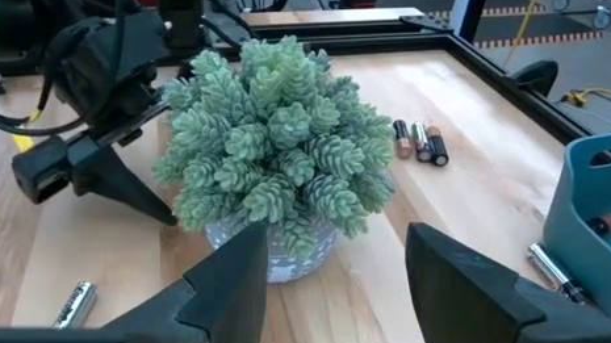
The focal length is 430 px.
Before approaching the plant pot at column 289, row 267, the arm must first move 0.01 m to the left and 0.09 m down.
To be aimed dead at the black-and-silver battery at column 72, row 314, I should move in my camera view down.
The forward offset of the plant pot at column 289, row 267 from the gripper's fingertips along the gripper's axis is 0.13 m.
Relative to the gripper, the black-and-silver battery at column 72, row 314 is on the left.
